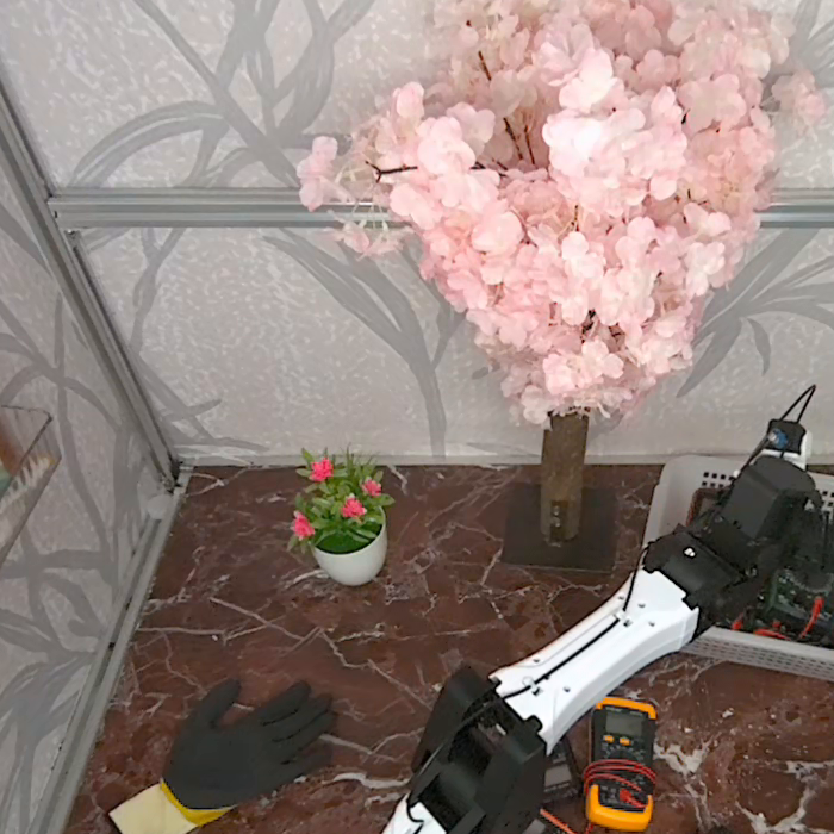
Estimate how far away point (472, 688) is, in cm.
65.9
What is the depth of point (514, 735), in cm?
62.8
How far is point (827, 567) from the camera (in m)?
0.86
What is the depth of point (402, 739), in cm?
97.1
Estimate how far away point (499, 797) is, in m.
0.64
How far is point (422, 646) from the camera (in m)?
1.04
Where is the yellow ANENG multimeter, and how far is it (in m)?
(621, 784), 0.888 m
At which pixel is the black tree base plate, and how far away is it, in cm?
(591, 555), 113.2 cm
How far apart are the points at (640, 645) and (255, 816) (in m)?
0.48
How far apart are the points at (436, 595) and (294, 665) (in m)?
0.19
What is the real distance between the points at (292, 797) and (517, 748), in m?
0.41
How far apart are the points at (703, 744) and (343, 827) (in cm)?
39.3
